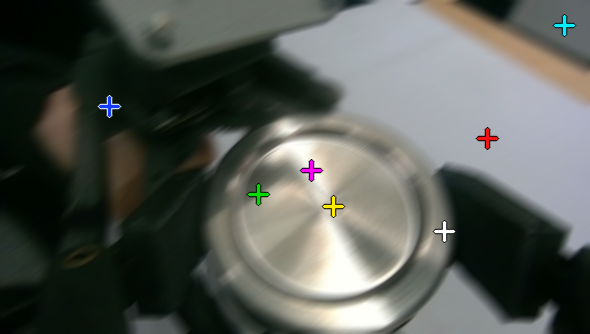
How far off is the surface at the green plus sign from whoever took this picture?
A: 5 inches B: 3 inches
B

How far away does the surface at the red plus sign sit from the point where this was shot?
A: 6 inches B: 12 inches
B

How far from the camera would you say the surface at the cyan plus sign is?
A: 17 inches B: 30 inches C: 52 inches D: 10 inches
C

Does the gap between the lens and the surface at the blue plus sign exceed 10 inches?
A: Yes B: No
B

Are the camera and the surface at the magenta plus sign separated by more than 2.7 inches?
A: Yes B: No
A

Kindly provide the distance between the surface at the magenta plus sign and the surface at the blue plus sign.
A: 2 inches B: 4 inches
B

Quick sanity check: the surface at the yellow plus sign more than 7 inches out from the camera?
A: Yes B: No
B

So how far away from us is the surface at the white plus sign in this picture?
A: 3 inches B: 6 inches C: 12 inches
A

